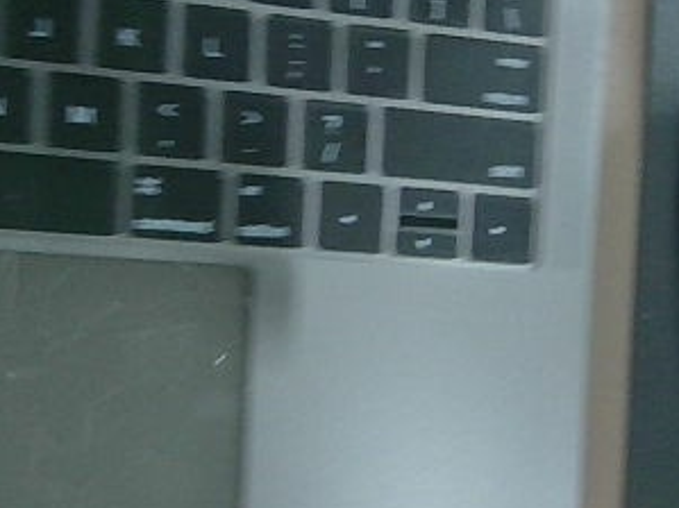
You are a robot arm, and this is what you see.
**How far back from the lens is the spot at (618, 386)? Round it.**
Looking through the camera, the spot at (618, 386) is about 28 centimeters away.

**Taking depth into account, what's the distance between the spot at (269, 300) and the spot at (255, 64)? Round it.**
The spot at (269, 300) and the spot at (255, 64) sit about 6 centimeters from each other.

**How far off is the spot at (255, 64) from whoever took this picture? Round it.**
The range from the camera to the spot at (255, 64) is 24 centimeters.

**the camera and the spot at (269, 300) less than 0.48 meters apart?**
Yes.

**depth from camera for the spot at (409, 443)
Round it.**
The range from the camera to the spot at (409, 443) is 26 centimeters.

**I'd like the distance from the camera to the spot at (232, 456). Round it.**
From the viewpoint of this photo, the spot at (232, 456) is 25 centimeters away.

